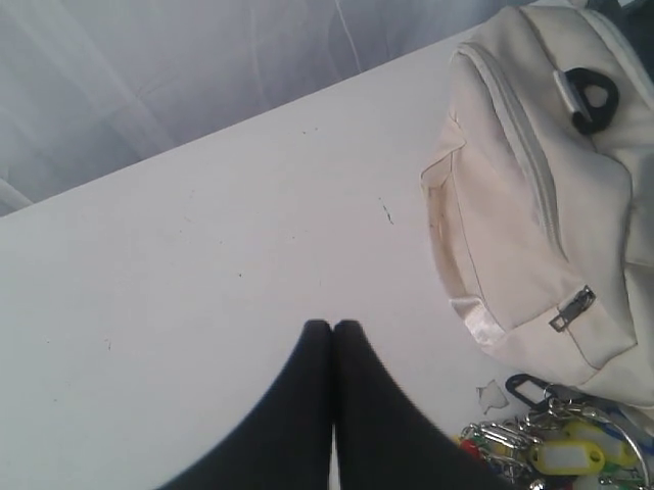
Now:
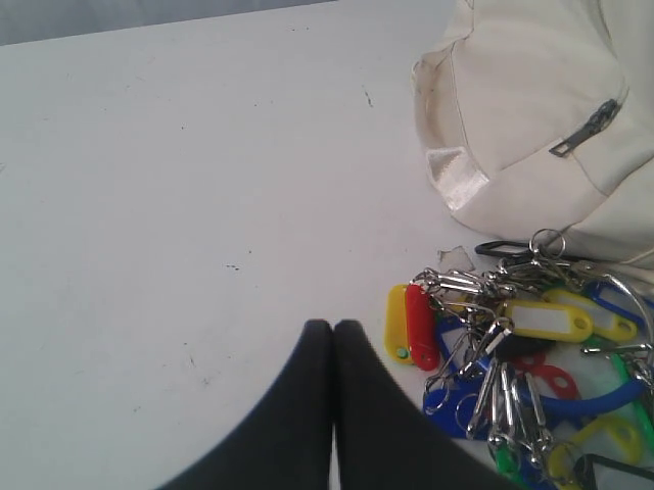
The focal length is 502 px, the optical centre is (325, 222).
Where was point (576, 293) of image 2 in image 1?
[590, 424]
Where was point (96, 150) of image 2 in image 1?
[177, 312]
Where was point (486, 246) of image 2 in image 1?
[514, 381]
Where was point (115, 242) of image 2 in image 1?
[220, 412]
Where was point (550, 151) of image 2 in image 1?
[549, 323]
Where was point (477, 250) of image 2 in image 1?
[507, 387]
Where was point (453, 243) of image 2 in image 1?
[487, 376]
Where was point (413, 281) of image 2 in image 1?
[463, 434]
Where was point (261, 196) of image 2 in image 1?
hidden
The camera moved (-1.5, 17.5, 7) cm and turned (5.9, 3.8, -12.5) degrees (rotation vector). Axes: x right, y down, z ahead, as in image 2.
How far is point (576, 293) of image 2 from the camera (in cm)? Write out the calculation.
Match in image 1: (590, 424)
Lens distortion: small
Without the rotation = (590, 424) rotated by (-5.9, -3.8, 12.5) degrees = (506, 531)
Disparity in y = 531 − 293 = 238 px
Pixels from centre = 531 − 222 = 309 px
Depth = (focal length × move down − pixels from centre × move ahead) / disparity = (502 × 17.5 − 309 × 7) / 238 = (8785 − 2163) / 238 = 6622 / 238 = 27.8 cm
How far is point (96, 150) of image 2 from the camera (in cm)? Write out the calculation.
Match in image 1: (177, 312)
Lens distortion: small
Without the rotation = (177, 312) rotated by (-5.9, -3.8, 12.5) degrees = (114, 329)
Disparity in y = 329 − 150 = 179 px
Pixels from centre = 329 − 222 = 107 px
Depth = (focal length × move down − pixels from centre × move ahead) / disparity = (502 × 17.5 − 107 × 7) / 179 = (8785 − 749) / 179 = 8036 / 179 = 44.9 cm
